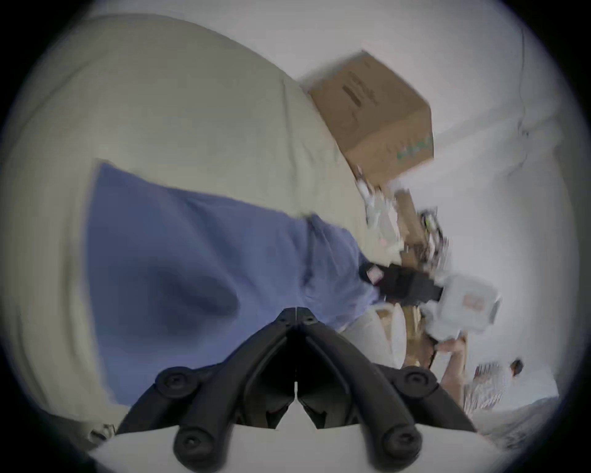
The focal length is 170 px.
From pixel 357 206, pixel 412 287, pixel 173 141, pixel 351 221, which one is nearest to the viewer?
pixel 173 141

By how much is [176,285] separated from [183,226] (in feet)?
0.170

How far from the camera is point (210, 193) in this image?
17.6 centimetres

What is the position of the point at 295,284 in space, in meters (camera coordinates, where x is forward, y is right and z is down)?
(0.223, -0.001, 0.061)

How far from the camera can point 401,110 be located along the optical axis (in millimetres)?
547

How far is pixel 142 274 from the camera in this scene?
0.098 metres

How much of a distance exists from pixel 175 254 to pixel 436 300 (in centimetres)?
30.1

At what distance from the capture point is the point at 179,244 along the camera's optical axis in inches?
5.05

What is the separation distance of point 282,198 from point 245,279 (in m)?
0.147

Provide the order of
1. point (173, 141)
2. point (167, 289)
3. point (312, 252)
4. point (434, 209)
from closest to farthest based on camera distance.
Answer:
1. point (167, 289)
2. point (173, 141)
3. point (312, 252)
4. point (434, 209)

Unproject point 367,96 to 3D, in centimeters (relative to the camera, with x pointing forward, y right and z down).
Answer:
(64.5, 36.0, -71.0)

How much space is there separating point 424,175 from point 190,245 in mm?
2470

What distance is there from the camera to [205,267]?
14.1cm

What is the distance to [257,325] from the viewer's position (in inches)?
6.57

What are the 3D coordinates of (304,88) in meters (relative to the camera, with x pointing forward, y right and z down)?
(0.863, 0.057, -0.960)

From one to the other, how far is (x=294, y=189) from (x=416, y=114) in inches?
27.91

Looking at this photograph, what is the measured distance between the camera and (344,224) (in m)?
0.429

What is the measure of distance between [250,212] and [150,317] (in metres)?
0.153

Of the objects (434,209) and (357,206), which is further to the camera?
(434,209)

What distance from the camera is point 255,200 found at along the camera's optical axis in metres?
0.226

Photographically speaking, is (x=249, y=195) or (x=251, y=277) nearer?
(x=251, y=277)

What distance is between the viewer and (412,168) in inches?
37.18

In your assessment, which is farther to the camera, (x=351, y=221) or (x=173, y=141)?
(x=351, y=221)
